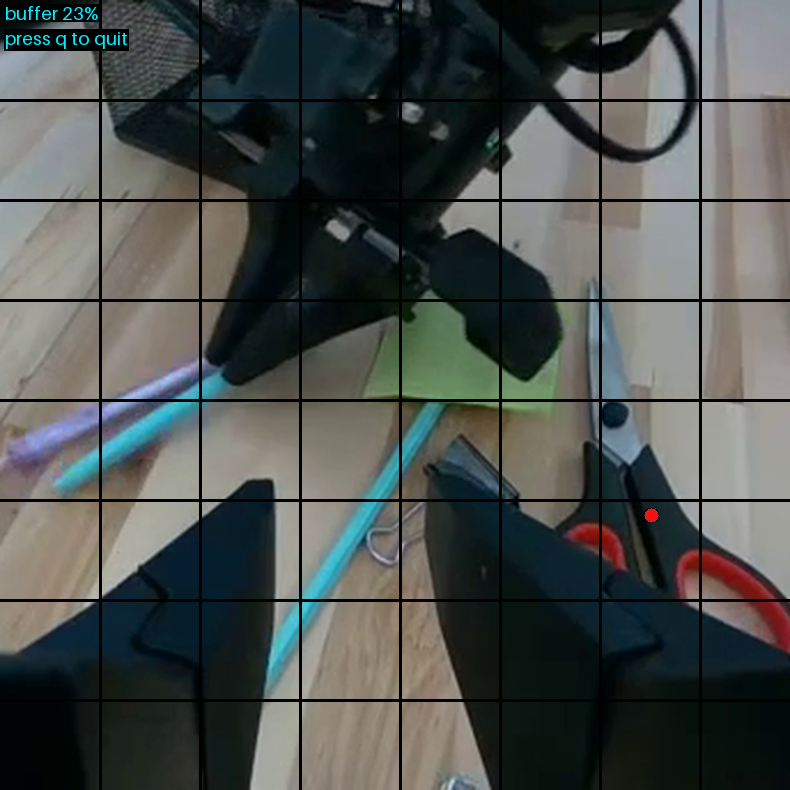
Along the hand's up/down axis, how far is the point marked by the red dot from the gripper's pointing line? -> 3.1 in down
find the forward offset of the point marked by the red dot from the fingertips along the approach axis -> about 5.4 in
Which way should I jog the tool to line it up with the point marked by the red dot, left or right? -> right
